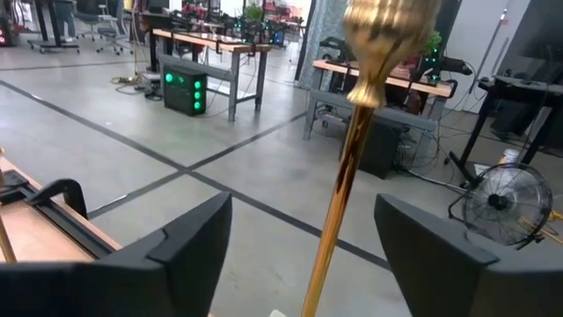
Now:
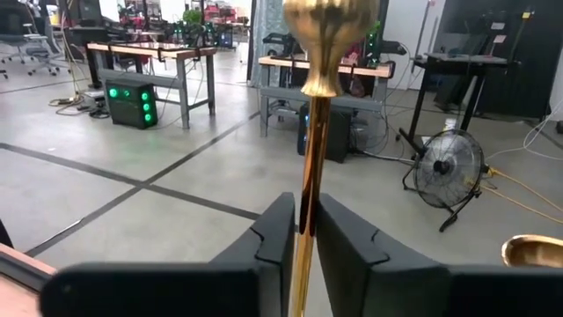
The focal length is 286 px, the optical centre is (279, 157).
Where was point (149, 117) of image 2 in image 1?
[198, 105]
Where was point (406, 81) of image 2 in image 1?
[466, 103]
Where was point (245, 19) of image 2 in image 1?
[300, 20]
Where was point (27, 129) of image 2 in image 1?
[90, 101]
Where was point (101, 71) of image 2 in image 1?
[161, 56]
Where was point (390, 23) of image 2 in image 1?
[454, 39]
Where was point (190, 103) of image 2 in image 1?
[239, 97]
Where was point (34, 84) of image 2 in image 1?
[100, 60]
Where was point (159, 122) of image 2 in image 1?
[207, 111]
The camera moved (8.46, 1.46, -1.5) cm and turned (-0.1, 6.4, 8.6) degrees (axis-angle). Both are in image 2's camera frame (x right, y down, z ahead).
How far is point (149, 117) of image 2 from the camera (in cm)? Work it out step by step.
Match in image 1: (198, 105)
Lens distortion: small
Without the rotation = (198, 105) rotated by (0.1, -6.4, -8.6) degrees = (155, 118)
Parallax in x = 155 − 149 = 6 px, too small to triangulate
Depth by eye ≈ 325.5 cm
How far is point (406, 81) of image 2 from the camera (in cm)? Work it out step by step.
Match in image 1: (466, 103)
Lens distortion: small
Without the rotation = (466, 103) rotated by (0.1, -6.4, -8.6) degrees = (414, 82)
Parallax in x = 414 − 406 = 8 px, too small to triangulate
Depth by eye ≈ 465.9 cm
